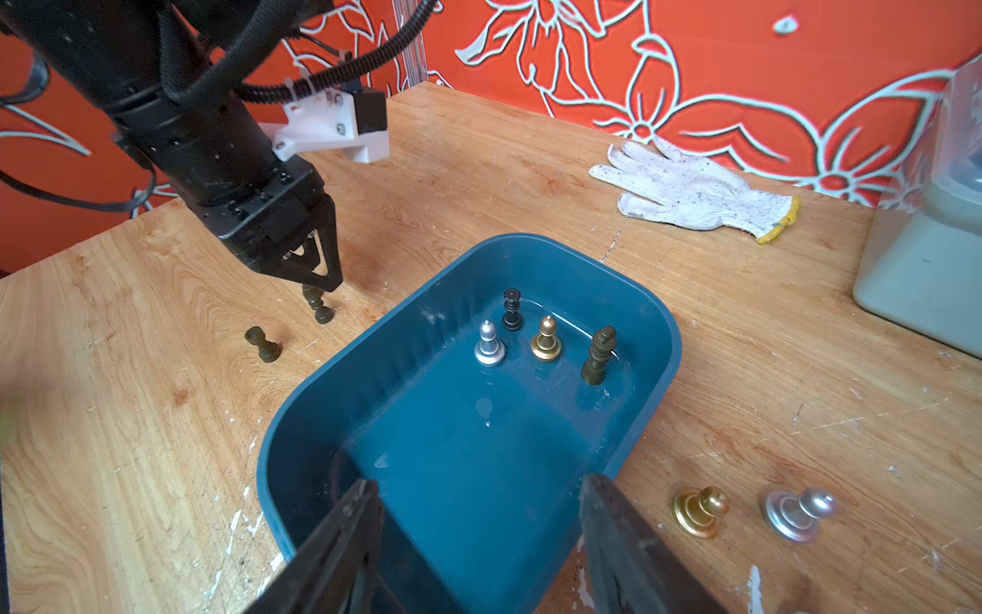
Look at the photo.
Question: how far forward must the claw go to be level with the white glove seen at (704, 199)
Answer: approx. 330 mm

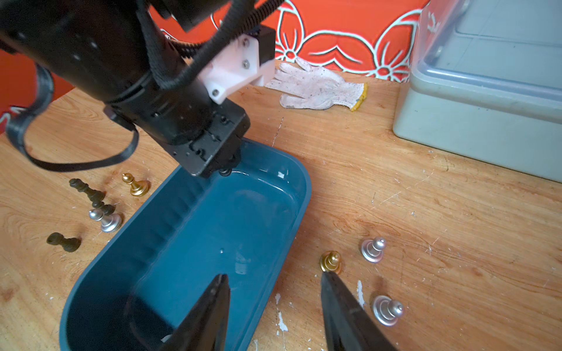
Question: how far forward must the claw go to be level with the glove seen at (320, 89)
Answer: approx. 375 mm

